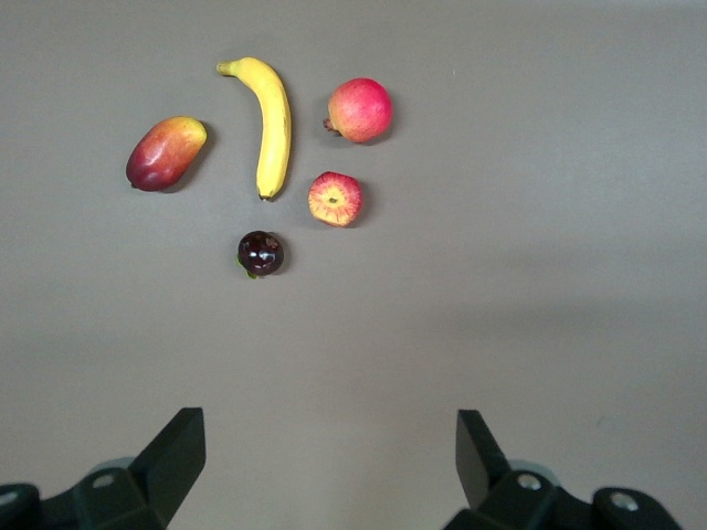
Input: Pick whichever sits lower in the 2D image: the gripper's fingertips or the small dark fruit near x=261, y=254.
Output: the gripper's fingertips
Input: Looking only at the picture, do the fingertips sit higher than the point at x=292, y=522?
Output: yes
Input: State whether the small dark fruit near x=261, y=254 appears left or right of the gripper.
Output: left
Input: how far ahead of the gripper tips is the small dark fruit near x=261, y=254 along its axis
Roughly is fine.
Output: 40 cm
